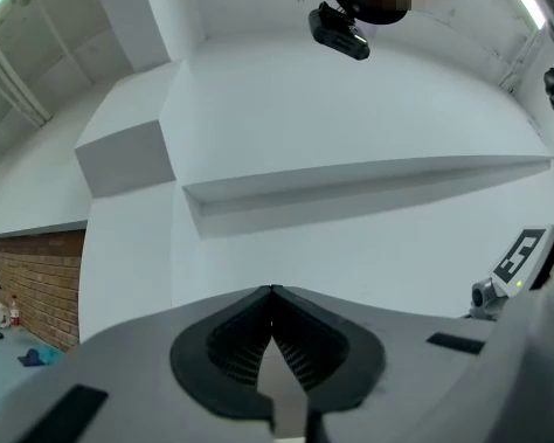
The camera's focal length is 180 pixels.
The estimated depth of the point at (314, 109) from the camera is 66.4 cm.
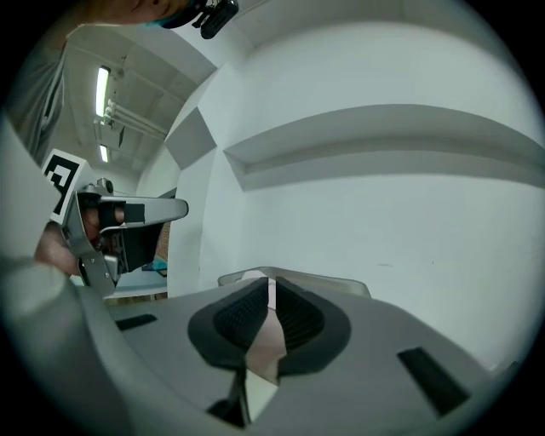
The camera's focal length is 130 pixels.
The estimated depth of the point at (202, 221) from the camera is 45.0 cm.
